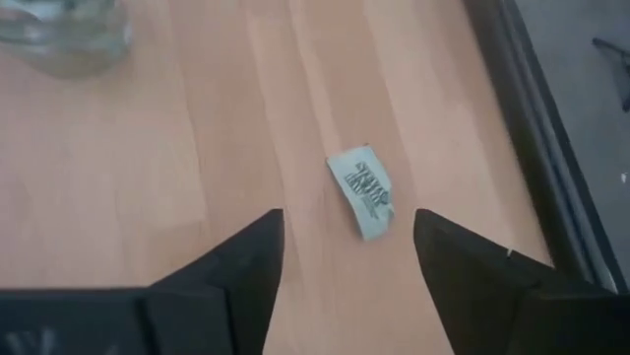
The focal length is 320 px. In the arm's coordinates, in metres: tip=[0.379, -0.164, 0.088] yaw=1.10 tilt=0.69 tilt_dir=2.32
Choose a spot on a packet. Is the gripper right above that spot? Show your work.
Packet: at (364, 192)
Spot straight below the gripper: (291, 247)
Error right in the picture ≈ 0.045 m
Error up in the picture ≈ 0.035 m
Picture right, in the arm's axes = (cos(yaw), sin(yaw)) = (cos(1.10), sin(1.10)) = (0.454, 0.891)
Picture up, in the arm's axes = (-sin(yaw), cos(yaw)) = (-0.891, 0.454)
Move = error right · picture right + error up · picture up = 0.045 · (0.454, 0.891) + 0.035 · (-0.891, 0.454) = (-0.011, 0.056) m
Target = tip + move = (0.379, -0.164) + (-0.011, 0.056) = (0.368, -0.108) m
Length of the move = √((-0.011)² + 0.056²) = 0.057 m
Lined up (within 0.02 m)? 0.057 ≥ 0.02, so no
